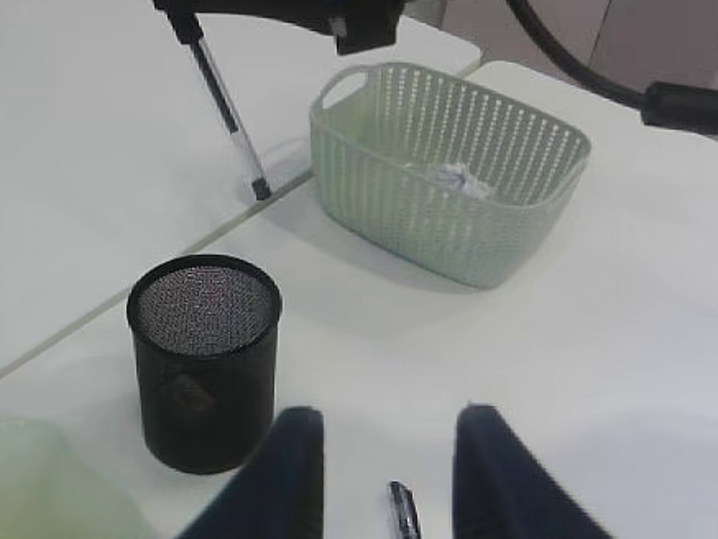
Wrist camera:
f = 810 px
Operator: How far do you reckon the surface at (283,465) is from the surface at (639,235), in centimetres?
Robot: A straight line from the surface at (283,465) to the surface at (639,235) would be 67.1 centimeters long.
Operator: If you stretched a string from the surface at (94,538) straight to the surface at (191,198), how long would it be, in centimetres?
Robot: The segment joining the surface at (94,538) and the surface at (191,198) has a length of 32.8 centimeters.
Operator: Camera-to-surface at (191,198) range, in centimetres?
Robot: The camera sees the surface at (191,198) at a depth of 68.9 centimeters.
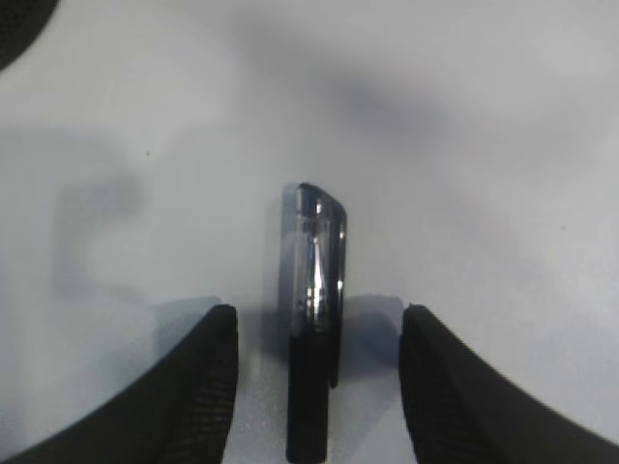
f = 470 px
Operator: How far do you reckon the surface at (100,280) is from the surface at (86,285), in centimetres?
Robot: A straight line from the surface at (100,280) to the surface at (86,285) would be 0.4 centimeters long.
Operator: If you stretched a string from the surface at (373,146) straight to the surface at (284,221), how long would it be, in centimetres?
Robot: The segment joining the surface at (373,146) and the surface at (284,221) has a length of 3.1 centimeters.
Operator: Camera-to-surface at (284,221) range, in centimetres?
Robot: The camera sees the surface at (284,221) at a depth of 12.4 centimeters.
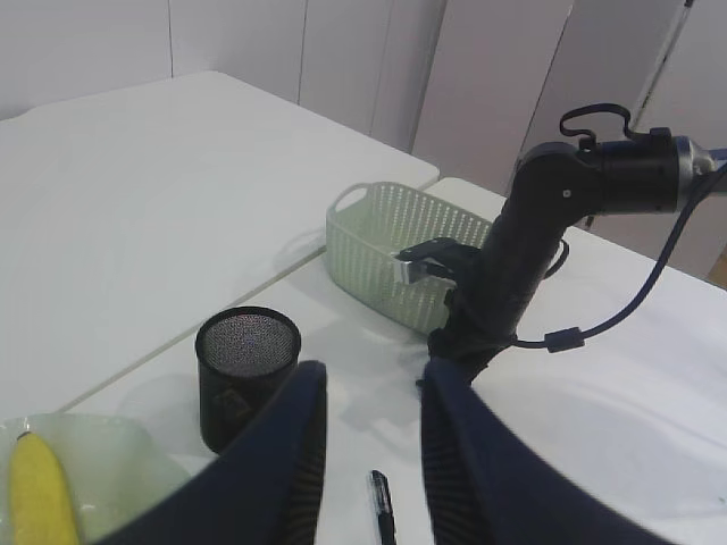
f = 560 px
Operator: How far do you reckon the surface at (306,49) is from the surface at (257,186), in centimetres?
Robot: A straight line from the surface at (306,49) to the surface at (257,186) would be 76.9 centimeters long.
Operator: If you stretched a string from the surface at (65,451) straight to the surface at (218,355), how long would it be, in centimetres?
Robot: The segment joining the surface at (65,451) and the surface at (218,355) has a length of 12.8 centimeters.
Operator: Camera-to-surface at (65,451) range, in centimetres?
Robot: The camera sees the surface at (65,451) at a depth of 42.3 centimeters.
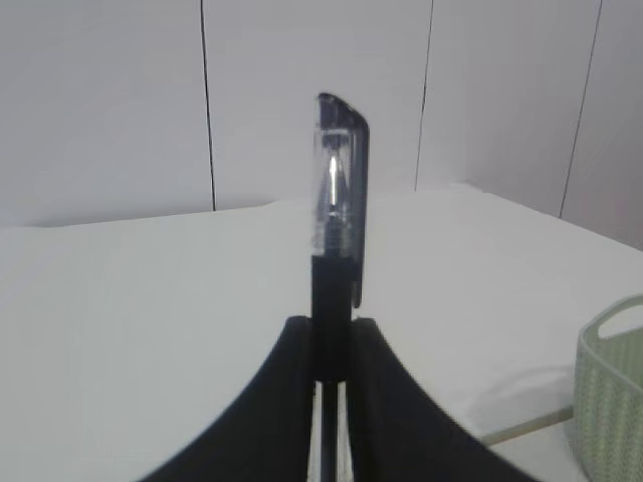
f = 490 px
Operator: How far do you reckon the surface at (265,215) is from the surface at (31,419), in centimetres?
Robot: A straight line from the surface at (265,215) to the surface at (31,419) would be 49.1 centimeters long.
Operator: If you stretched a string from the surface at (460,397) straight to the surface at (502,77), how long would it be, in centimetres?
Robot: The segment joining the surface at (460,397) and the surface at (502,77) has a length of 78.6 centimeters.
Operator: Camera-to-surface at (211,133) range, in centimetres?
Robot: The camera sees the surface at (211,133) at a depth of 81.4 centimeters.
